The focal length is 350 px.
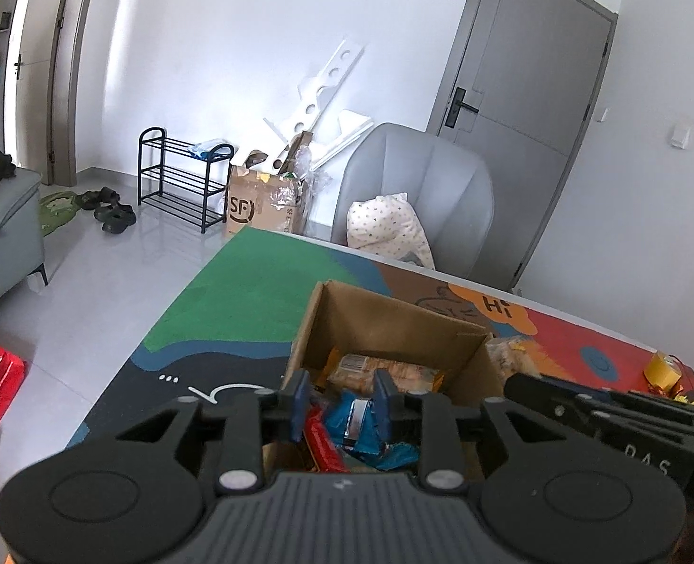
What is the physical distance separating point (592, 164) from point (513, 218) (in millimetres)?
619

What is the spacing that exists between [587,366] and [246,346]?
0.526 metres

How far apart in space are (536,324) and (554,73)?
1766 millimetres

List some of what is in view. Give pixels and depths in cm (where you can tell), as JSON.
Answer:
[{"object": "open cardboard box", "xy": [383, 322], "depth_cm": 29.8}, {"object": "clear-wrapped snack", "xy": [516, 355]}, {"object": "grey chair", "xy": [417, 189], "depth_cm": 109.2}, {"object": "blue packet", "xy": [342, 419], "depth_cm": 24.2}]

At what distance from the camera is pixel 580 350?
510mm

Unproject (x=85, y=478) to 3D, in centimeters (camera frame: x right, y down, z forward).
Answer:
(-5.1, 3.8, 4.7)

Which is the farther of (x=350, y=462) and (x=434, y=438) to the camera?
(x=350, y=462)

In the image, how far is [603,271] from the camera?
1.269 m

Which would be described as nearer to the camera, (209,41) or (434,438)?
(434,438)

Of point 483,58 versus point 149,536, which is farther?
point 483,58

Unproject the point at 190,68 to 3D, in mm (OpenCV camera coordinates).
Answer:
(-964, -1342, 1746)

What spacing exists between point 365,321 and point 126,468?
25.4 centimetres

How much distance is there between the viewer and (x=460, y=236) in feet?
3.461

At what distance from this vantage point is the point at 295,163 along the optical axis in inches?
69.38

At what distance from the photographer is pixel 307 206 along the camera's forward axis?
1.950m

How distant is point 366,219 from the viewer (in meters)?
0.974

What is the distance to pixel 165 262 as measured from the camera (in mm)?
1647

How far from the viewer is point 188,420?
0.080m
